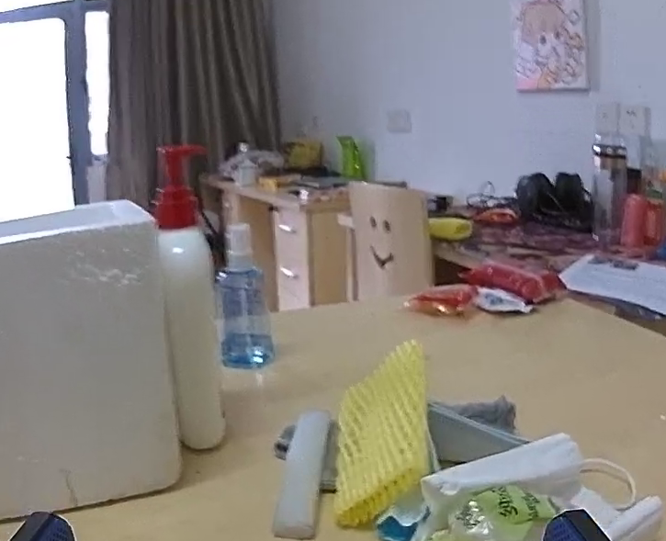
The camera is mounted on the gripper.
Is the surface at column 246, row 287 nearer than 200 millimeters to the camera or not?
no

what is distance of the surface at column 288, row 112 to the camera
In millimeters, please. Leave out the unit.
3577

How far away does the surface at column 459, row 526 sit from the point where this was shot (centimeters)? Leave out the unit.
22.0

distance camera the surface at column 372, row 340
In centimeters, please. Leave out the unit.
56.9

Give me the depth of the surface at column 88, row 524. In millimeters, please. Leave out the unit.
276

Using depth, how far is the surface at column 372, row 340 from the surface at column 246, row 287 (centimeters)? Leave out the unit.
15.0

